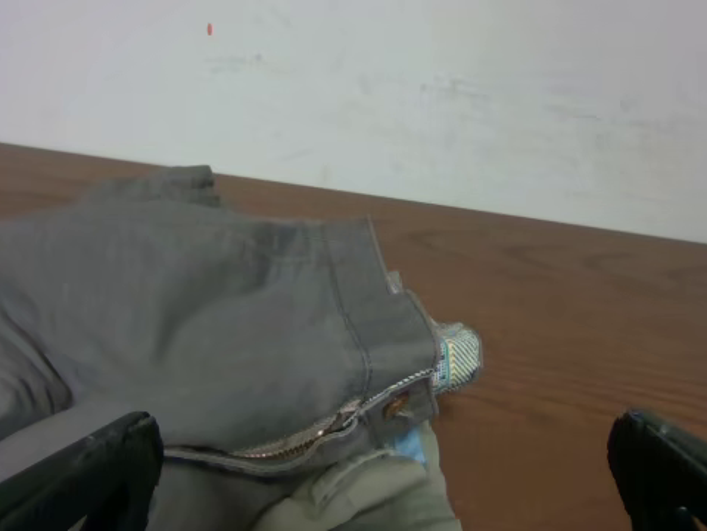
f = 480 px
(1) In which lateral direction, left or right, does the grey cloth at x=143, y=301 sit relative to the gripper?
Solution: Left, no doubt.
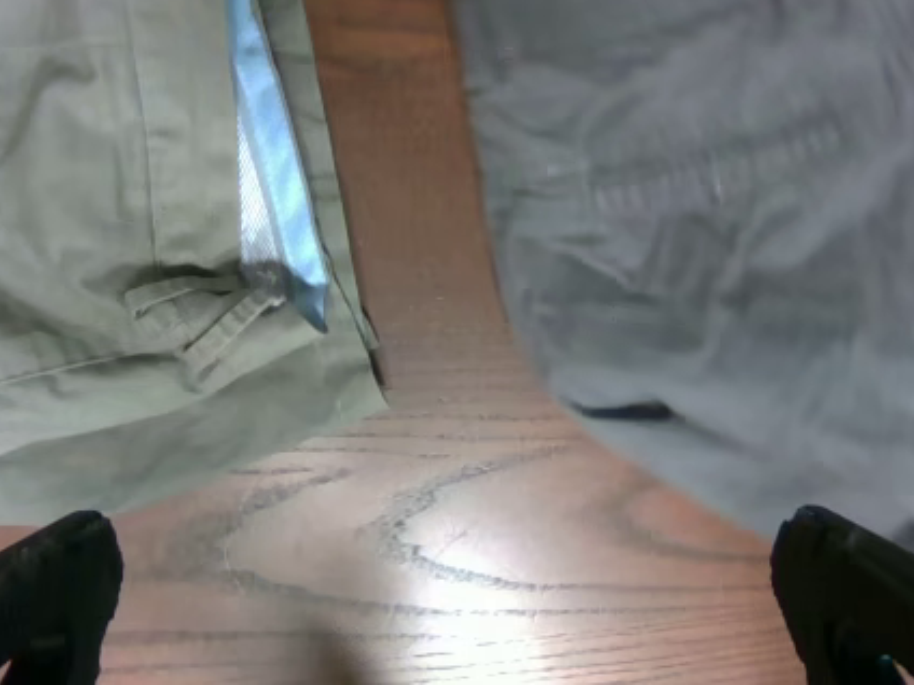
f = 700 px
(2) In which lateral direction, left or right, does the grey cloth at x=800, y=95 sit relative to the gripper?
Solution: Right, no doubt.
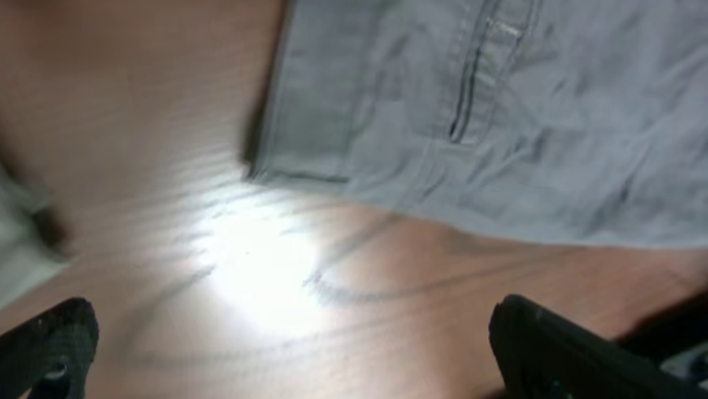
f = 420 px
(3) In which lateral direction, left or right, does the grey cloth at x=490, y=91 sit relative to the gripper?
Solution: Right, no doubt.
